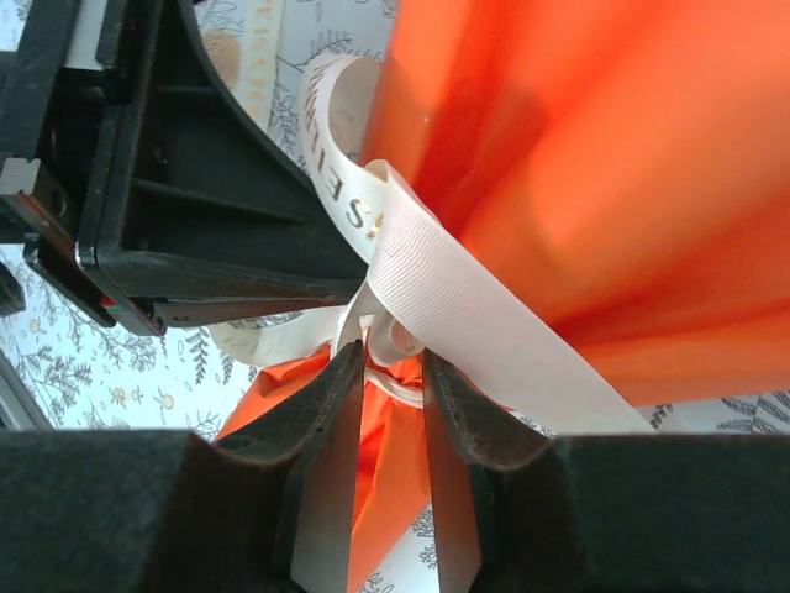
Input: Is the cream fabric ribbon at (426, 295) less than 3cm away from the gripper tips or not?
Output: no
